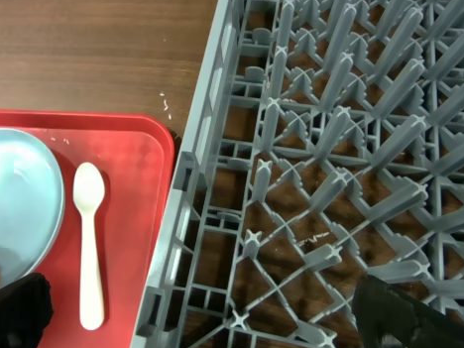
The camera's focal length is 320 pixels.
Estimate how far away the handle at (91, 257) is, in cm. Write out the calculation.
Real size ≈ 10.3 cm
Edges: (91, 215), (91, 329)
Apparent size = 329 - 215 = 114 px
Depth = focal length · real size / apparent size = 320 · 10.3 / 114 = 28.9 cm
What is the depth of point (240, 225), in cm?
28.8
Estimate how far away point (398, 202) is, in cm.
24.9
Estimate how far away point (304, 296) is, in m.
0.274
